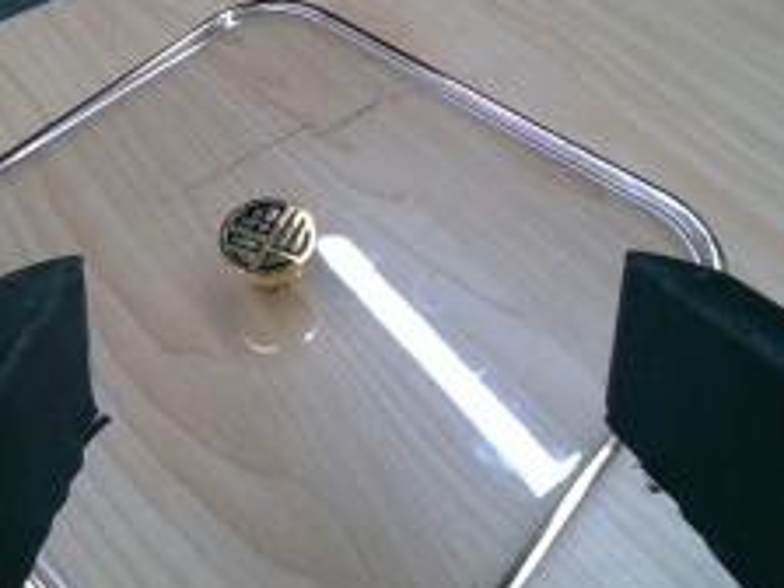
(1) What's the actual width across the round black-and-gold disc?
A. 2.0 centimeters
B. 3.0 centimeters
C. 0.8 centimeters
D. 1.3 centimeters
Solution: B
(2) What's the camera's distance to the round black-and-gold disc?
A. 15.3 centimeters
B. 25.6 centimeters
Solution: B
